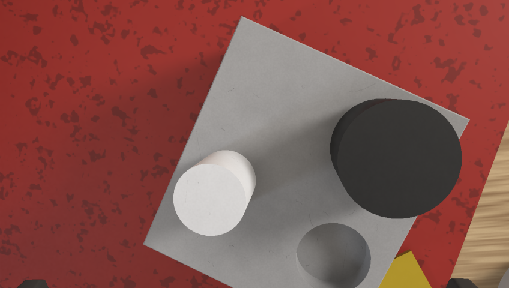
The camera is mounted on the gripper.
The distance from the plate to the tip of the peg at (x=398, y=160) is 1.2 in.
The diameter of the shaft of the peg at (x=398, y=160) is 1.6 in.
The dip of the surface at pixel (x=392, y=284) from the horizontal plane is 0°.
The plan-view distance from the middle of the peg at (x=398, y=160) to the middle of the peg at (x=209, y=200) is 2.6 in.
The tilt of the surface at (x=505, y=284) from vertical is 3°.
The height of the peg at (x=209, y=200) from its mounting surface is 1.4 in.
